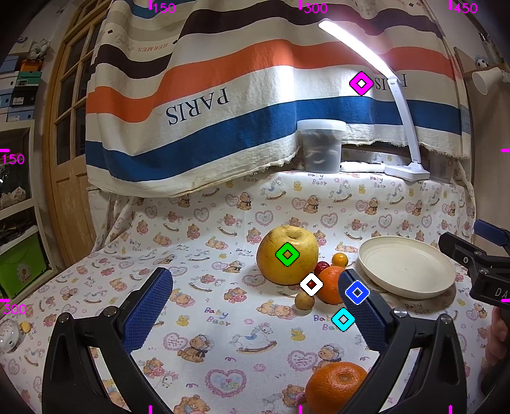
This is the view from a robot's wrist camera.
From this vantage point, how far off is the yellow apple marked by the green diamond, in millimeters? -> approx. 243 millimeters
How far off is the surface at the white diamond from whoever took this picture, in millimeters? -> approx. 241 millimeters
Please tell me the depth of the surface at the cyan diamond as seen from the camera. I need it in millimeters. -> approx. 190 millimeters
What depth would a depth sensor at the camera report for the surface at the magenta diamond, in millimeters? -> approx. 310 millimeters
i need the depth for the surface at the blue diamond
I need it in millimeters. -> approx. 82 millimeters
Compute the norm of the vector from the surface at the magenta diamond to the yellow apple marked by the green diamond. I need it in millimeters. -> approx. 392 millimeters
